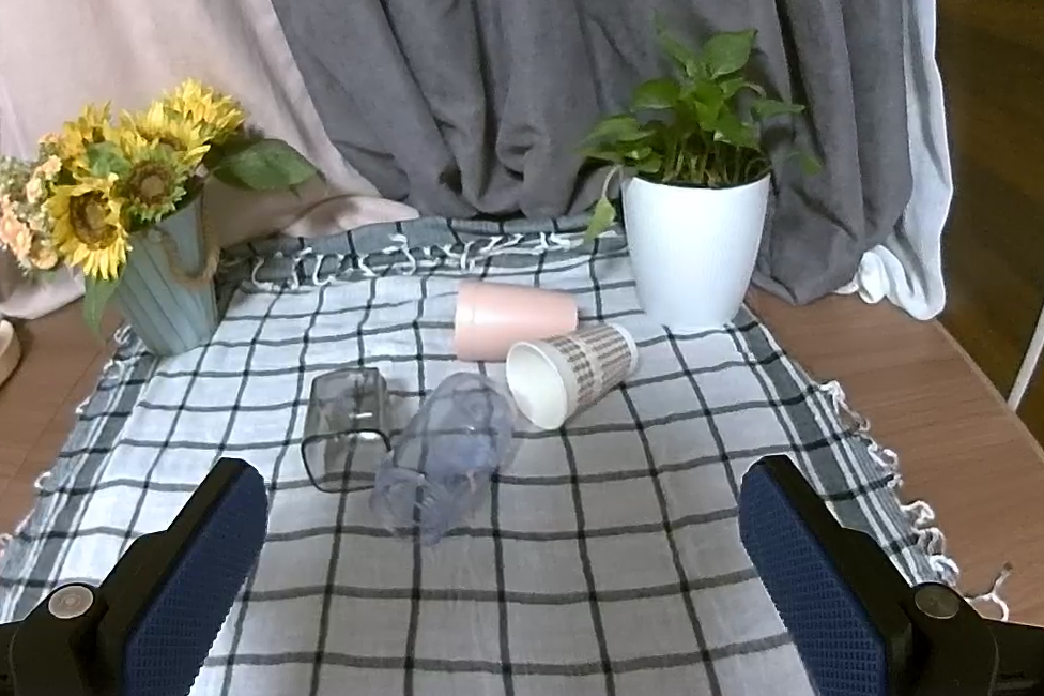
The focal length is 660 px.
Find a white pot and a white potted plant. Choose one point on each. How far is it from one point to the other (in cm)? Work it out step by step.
White pot: at (691, 237), depth ≈ 54.9 cm
White potted plant: at (715, 174), depth ≈ 57.0 cm
Difference across the image ≈ 6.7 cm
Depth difference = 57.0 − 54.9 = 2.1 cm
Total distance = √(difference across the image² + depth difference²) = √(6.7² + 2.1²) = 7.0 cm
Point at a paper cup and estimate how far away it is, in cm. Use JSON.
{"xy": [572, 372], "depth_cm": 49.0}
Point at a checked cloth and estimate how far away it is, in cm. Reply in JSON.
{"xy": [578, 681], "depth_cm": 32.5}
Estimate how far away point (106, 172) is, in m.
0.49
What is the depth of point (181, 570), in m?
0.08
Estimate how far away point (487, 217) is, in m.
0.79
